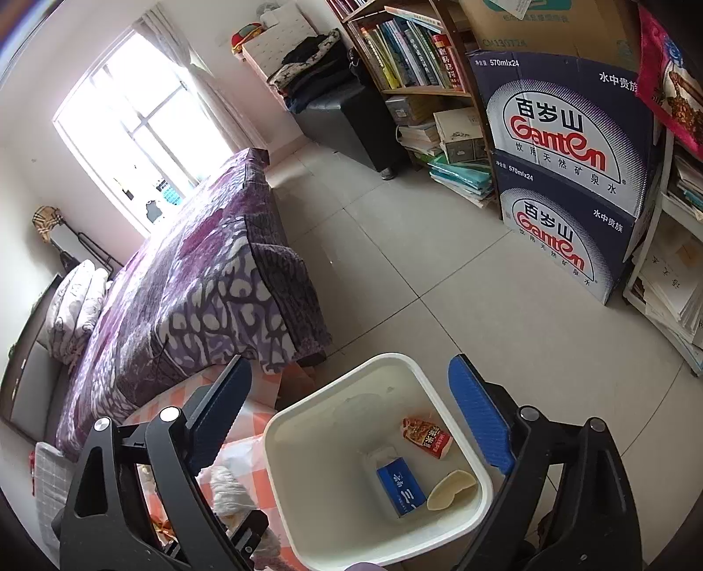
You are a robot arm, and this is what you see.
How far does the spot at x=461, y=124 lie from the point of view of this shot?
58.3 cm, roughly.
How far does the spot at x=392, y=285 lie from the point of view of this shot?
71.8 cm, roughly.
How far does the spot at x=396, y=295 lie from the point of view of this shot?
69.0 cm, roughly.
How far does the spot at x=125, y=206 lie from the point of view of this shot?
184.1 cm, roughly.
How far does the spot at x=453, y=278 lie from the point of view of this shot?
63.9 cm, roughly.
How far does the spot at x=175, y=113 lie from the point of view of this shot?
161.3 cm, roughly.
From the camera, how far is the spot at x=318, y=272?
That's 90.2 cm.
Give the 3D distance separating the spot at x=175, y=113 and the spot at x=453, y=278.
Approximately 251.9 cm.
